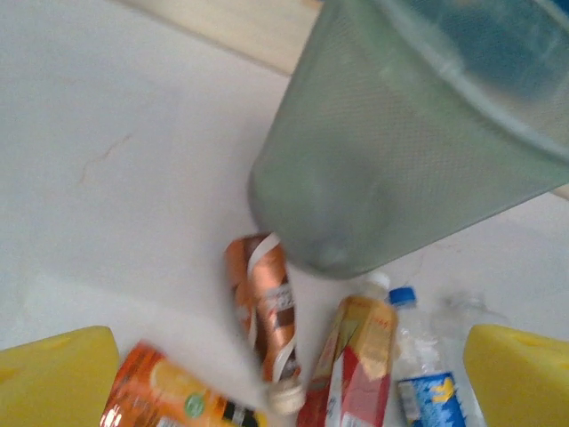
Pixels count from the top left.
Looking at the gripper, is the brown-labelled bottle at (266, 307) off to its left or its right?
Left, that's it.
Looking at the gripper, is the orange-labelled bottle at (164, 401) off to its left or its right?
Left, that's it.
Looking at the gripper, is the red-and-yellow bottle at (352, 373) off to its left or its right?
Right, that's it.
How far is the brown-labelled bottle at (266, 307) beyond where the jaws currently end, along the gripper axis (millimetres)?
Something like 182 millimetres.
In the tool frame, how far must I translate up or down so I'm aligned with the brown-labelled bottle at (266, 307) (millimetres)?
It's 145 millimetres down in the gripper's frame.
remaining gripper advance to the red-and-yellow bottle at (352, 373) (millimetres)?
I'd say 149 millimetres.
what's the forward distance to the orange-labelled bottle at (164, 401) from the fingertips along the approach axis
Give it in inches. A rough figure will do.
I'd say 4 inches.
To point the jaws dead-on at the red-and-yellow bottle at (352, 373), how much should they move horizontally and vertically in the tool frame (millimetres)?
Move 57 millimetres right and 191 millimetres down.
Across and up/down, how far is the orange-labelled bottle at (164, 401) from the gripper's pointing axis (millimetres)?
It's 89 millimetres left and 157 millimetres down.
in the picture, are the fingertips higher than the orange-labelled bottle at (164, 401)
Yes.
